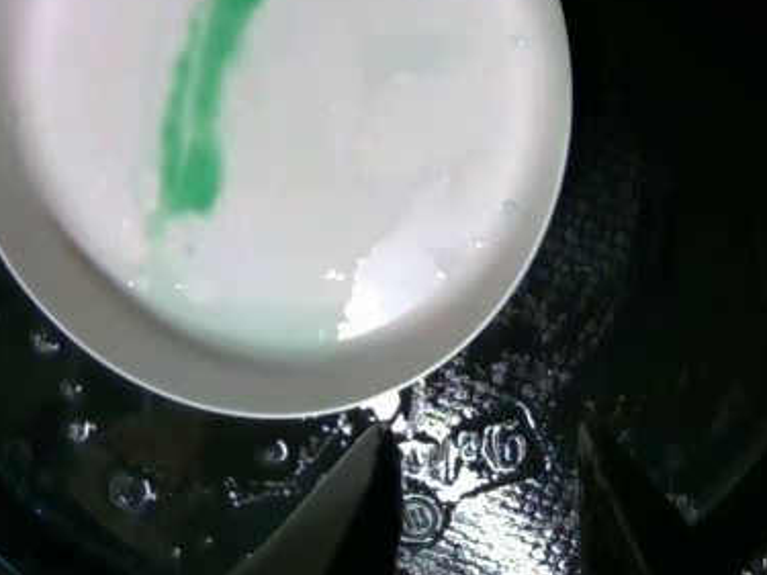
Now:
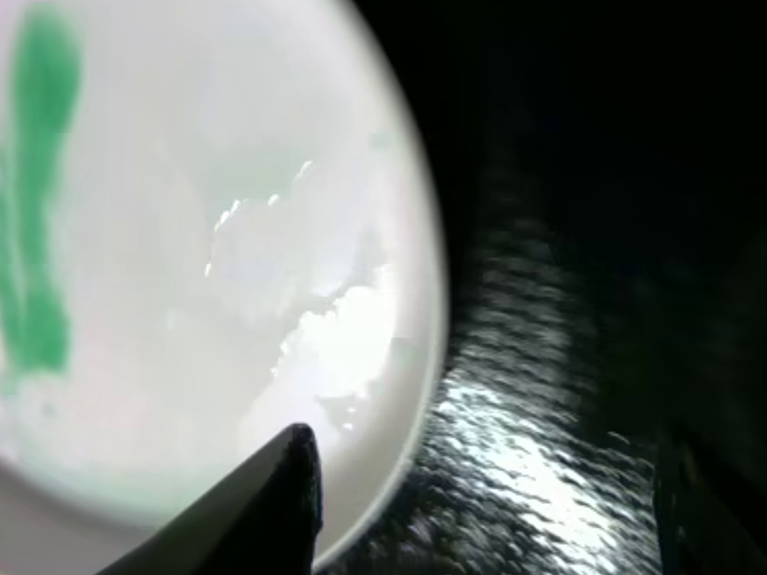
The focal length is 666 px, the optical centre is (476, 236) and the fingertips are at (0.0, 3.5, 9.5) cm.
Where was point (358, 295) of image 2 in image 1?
[480, 166]
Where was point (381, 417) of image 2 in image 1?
[483, 266]
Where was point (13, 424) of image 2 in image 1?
[153, 261]
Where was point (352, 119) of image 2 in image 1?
[498, 22]
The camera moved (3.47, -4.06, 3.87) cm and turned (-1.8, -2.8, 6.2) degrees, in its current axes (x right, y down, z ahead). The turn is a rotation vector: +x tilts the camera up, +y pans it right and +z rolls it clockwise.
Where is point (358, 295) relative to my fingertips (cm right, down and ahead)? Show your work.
In image 1: (480, 166)
Lens distortion: small
Without the rotation = (480, 166) rotated by (1.8, 2.8, -6.2) degrees = (504, 143)
Parallax in y = 143 - 295 = -152 px
Pixels from centre = 143 - 236 = -93 px
Depth = (focal length * move down - pixels from centre * move ahead) / parallax = (666 * (-4.06) - (-93) * 3.87) / (-152) = (-2703.96 - (-359.91)) / (-152) = -2344.05 / (-152) = 15.4 cm
Right of the camera = (x - centre x) * depth / focal length = (358 - 476) * 15.4 / 666 = -2.7 cm
Down from the camera = (y - centre y) * depth / focal length = (295 - 236) * 15.4 / 666 = 1.4 cm
From the fingertips = (right, down, depth) - fingertips = (-2.7, 1.4, 15.4) - (0.0, 3.5, 9.5) = (-2.7, -2.1, 5.9) cm
Would closing now pinch that exact spot? no
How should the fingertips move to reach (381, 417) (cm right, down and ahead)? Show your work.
In image 1: (483, 266)
Lens distortion: small
Without the rotation = (483, 266) rotated by (1.8, 2.8, -6.2) degrees = (518, 242)
Parallax in y = 242 - 417 = -175 px
Pixels from centre = 242 - 236 = 6 px
Depth = (focal length * move down - pixels from centre * move ahead) / parallax = (666 * (-4.06) - 6 * 3.87) / (-175) = (-2703.96 - 23.22) / (-175) = -2727.18 / (-175) = 15.6 cm
Right of the camera = (x - centre x) * depth / focal length = (381 - 476) * 15.6 / 666 = -2.2 cm
Down from the camera = (y - centre y) * depth / focal length = (417 - 236) * 15.6 / 666 = 4.2 cm
From the fingertips = (right, down, depth) - fingertips = (-2.2, 4.2, 15.6) - (0.0, 3.5, 9.5) = (-2.2, 0.7, 6.1) cm
Would closing now pinch that exact spot? no
